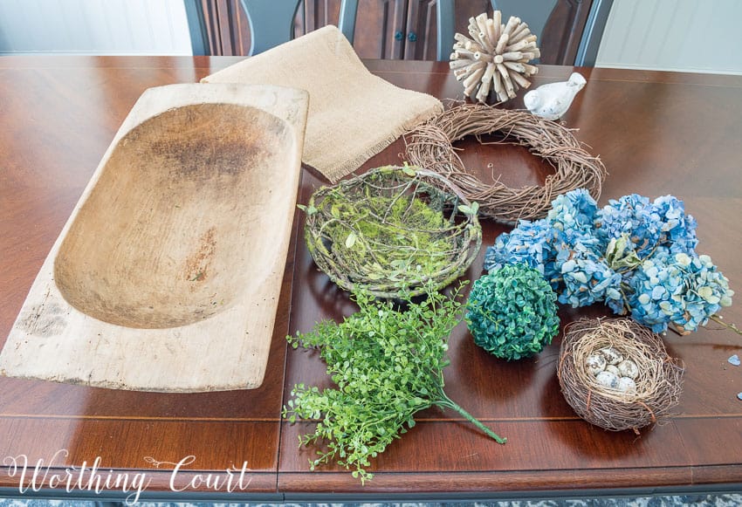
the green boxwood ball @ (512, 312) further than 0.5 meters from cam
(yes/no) Yes
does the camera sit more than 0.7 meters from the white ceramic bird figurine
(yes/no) Yes
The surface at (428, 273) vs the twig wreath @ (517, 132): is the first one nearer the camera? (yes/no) Yes
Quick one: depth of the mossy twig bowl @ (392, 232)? 1.34 meters
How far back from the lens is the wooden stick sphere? 1.60 meters
